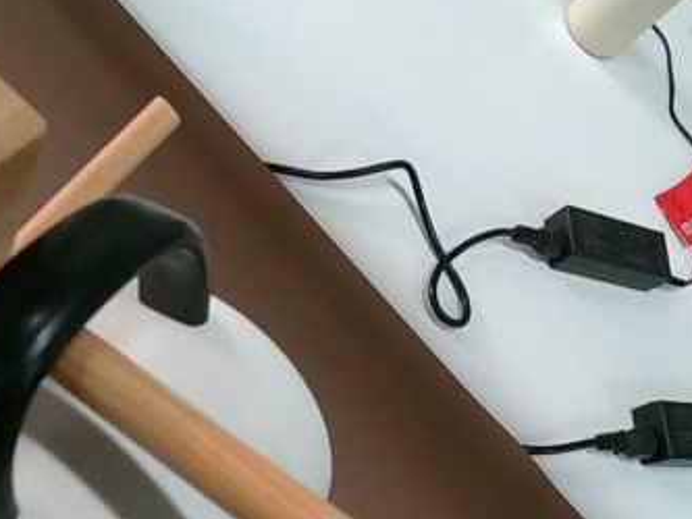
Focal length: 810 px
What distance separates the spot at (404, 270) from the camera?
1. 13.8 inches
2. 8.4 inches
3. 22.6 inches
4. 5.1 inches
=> 3
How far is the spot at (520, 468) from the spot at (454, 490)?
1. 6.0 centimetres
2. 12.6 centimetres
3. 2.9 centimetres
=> 1
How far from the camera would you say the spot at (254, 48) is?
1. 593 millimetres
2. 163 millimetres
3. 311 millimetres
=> 1
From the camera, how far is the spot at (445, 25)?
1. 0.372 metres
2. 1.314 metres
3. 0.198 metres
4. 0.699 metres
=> 4
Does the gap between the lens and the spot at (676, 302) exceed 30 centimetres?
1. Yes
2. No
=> 1
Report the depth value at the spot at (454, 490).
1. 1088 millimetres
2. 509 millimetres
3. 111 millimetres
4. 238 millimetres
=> 2
